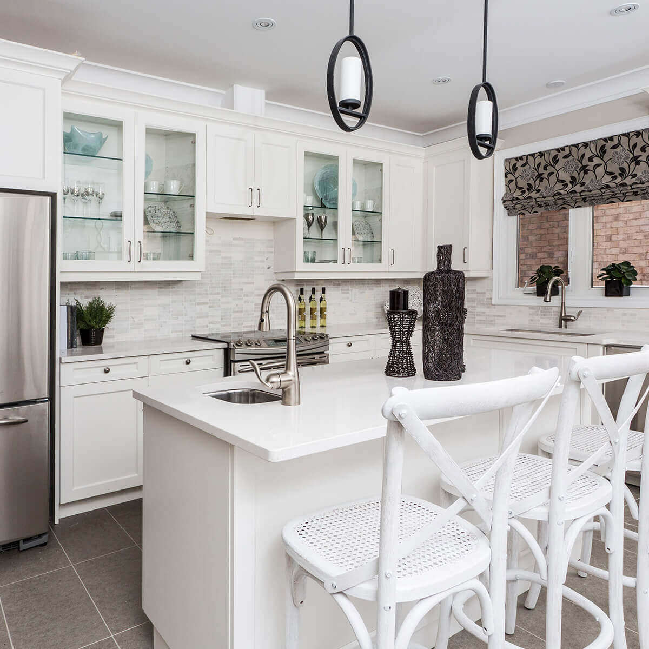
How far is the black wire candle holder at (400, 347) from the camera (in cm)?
208.6
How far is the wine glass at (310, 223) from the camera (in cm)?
408.6
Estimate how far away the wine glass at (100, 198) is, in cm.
317.0
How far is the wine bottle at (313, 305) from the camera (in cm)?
441.8
